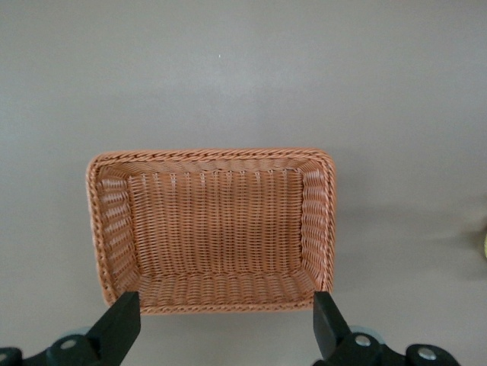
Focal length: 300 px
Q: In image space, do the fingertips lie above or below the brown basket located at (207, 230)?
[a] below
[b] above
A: a
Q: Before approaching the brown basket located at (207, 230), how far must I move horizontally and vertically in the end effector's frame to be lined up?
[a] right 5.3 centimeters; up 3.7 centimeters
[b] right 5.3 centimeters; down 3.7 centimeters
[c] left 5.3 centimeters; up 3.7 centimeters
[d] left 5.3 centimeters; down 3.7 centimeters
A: d
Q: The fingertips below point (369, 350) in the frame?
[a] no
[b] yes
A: a
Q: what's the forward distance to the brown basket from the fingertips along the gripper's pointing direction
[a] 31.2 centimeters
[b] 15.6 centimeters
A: a
